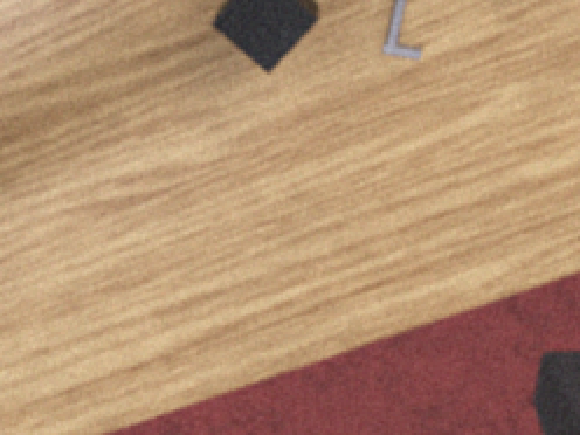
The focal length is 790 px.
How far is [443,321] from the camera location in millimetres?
1483

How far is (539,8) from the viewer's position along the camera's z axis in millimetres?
378

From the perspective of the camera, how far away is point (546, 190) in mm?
424

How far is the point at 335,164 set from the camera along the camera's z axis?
0.421 metres

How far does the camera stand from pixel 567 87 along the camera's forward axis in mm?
396

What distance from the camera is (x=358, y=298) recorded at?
46.0cm

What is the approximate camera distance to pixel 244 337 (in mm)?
475
